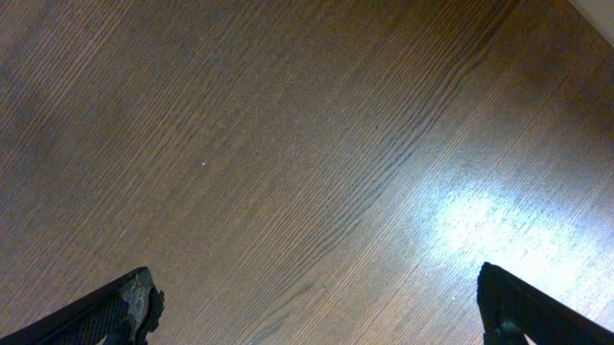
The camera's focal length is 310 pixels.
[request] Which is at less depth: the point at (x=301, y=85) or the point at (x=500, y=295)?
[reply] the point at (x=500, y=295)
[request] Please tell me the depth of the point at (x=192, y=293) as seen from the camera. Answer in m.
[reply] 0.285 m
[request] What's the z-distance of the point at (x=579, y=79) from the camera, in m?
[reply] 0.311 m
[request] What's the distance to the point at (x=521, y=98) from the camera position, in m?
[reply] 0.305 m
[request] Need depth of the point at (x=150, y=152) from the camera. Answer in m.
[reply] 0.271 m
